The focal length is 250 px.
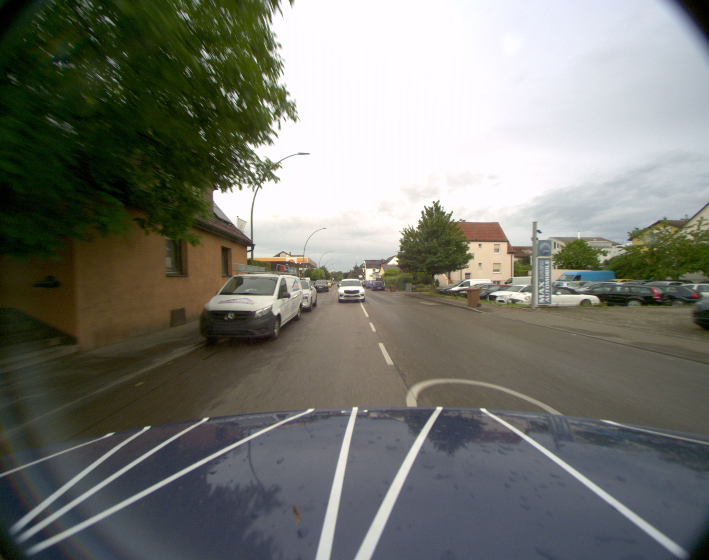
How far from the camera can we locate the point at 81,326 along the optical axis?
535 centimetres

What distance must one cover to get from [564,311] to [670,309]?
6278 mm

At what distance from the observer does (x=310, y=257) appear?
50.0 metres

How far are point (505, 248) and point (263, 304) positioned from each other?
39031 millimetres

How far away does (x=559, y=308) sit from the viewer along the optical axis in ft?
45.6

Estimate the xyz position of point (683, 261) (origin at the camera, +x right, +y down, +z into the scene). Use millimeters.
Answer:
(28636, -1849, 21751)

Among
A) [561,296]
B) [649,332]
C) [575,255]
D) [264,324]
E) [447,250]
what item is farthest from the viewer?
[575,255]

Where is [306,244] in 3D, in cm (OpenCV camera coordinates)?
(-787, -609, 3949)

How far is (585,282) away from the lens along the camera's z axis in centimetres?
2529

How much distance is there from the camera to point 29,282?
5109 mm

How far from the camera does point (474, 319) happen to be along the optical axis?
11.0 metres

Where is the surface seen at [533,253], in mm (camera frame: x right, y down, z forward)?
(8947, -1487, 12553)

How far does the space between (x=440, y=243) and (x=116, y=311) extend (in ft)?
72.4

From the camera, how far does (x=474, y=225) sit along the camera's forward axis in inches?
1558

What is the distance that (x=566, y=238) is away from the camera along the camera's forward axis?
62.5 m

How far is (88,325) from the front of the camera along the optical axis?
552cm

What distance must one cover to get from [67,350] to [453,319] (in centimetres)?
1167

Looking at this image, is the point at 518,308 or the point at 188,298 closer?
the point at 188,298

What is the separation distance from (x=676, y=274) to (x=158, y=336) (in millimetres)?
36699

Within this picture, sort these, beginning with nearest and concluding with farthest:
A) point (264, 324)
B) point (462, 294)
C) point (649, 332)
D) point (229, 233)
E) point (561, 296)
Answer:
point (264, 324)
point (649, 332)
point (229, 233)
point (561, 296)
point (462, 294)

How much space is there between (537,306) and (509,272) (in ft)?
89.6

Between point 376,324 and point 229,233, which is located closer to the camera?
point 376,324

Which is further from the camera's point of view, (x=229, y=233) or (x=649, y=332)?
(x=229, y=233)
